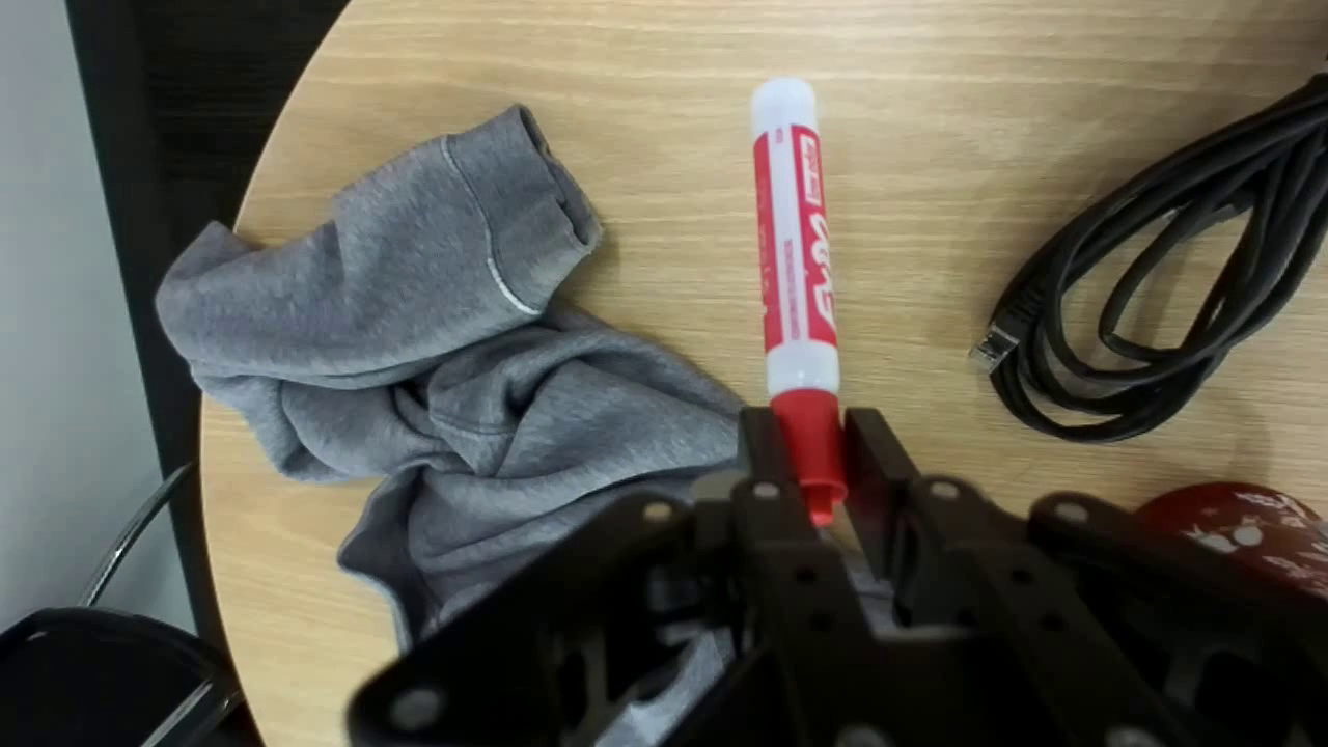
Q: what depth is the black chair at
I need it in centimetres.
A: 94.0 cm.
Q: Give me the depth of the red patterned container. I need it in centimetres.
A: 28.0 cm.
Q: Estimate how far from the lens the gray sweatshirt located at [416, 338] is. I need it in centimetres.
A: 34.0 cm.
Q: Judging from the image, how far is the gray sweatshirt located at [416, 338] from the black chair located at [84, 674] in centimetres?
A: 93.7 cm.
